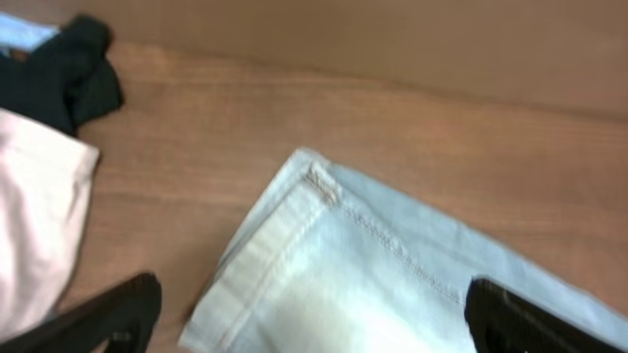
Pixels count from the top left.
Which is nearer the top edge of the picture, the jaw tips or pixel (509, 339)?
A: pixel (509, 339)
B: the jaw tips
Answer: B: the jaw tips
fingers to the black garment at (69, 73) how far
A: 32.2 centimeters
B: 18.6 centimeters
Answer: A: 32.2 centimeters
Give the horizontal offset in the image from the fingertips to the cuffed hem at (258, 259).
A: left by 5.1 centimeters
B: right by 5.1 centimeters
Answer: A: left by 5.1 centimeters
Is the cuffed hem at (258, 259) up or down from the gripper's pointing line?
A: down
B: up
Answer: A: down
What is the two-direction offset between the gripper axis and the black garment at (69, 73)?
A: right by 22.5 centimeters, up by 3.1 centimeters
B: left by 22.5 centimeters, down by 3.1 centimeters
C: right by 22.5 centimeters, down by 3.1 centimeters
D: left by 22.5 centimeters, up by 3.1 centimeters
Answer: D: left by 22.5 centimeters, up by 3.1 centimeters
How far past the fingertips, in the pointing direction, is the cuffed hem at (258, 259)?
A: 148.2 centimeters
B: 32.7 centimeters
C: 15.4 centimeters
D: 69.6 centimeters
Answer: C: 15.4 centimeters
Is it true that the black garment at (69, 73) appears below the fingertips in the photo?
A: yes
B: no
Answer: B: no
